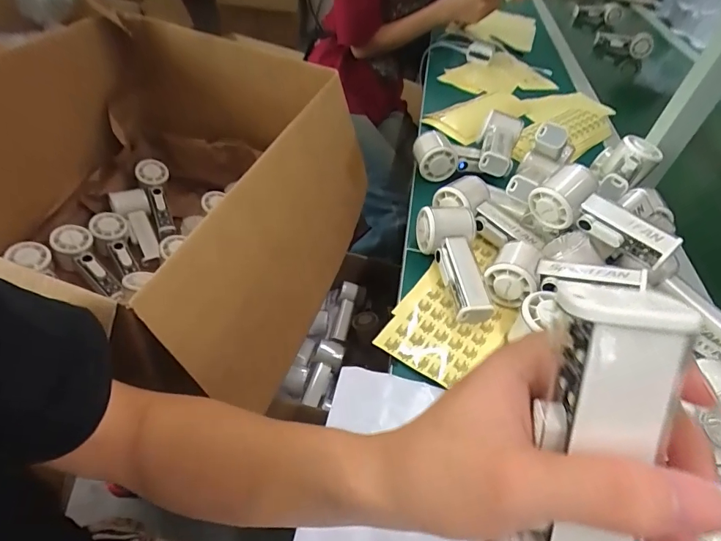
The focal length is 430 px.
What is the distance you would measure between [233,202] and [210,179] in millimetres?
457

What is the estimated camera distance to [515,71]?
3.398 ft

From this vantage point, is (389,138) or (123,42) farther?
(389,138)

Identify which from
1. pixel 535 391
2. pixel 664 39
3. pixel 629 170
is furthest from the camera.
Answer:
pixel 664 39

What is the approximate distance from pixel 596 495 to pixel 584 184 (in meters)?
0.439

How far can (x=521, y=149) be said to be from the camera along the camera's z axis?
2.483 feet

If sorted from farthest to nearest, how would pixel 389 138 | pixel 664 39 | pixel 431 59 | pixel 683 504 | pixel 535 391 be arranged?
pixel 664 39, pixel 389 138, pixel 431 59, pixel 535 391, pixel 683 504

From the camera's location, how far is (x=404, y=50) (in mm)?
1168

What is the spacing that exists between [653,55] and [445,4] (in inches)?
54.56

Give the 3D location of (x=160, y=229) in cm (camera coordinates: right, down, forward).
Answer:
(-38.0, -7.9, 81.5)

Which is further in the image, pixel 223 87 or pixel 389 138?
pixel 389 138

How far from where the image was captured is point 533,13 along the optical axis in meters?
1.321

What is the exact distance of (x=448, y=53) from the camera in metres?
1.009

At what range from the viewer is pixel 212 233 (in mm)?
435

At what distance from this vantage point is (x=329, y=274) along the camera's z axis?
1.928ft

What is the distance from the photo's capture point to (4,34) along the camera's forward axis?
77.39 inches

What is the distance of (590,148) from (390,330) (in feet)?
1.980

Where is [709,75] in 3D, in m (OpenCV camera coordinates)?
(0.478, -0.268, 0.588)

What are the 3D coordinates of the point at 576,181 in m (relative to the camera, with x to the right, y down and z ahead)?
(0.251, -0.104, 0.500)

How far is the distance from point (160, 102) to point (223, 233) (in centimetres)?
56.4

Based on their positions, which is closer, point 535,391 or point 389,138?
point 535,391

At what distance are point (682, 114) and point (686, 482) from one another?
27.09 inches

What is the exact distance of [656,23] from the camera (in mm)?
1763
